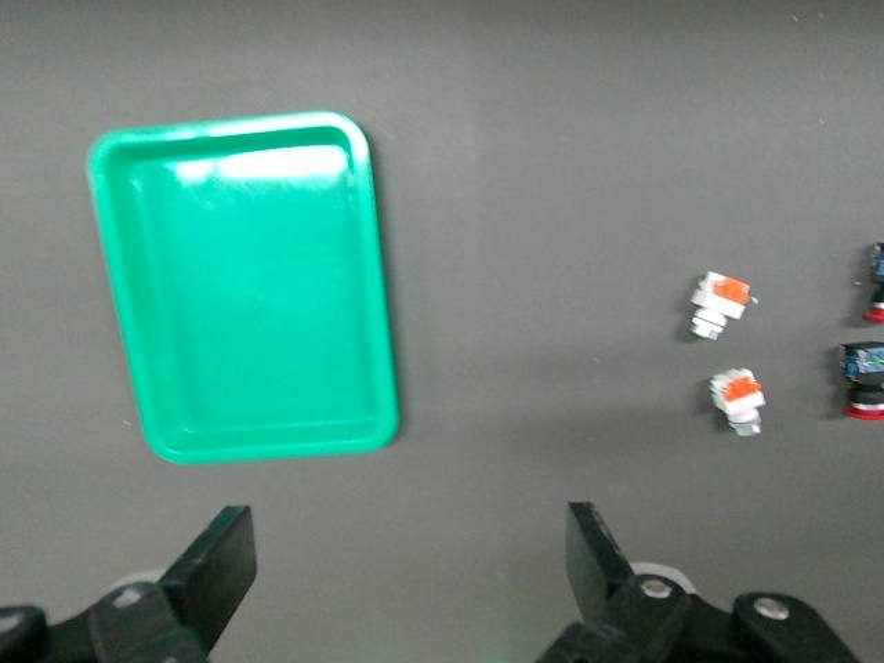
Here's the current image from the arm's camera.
**Question:** width of the green tray?
**Answer:** Around 10.6in

**Question:** How far off is the green tray from whoever took this picture?
**Answer:** Around 21.6in

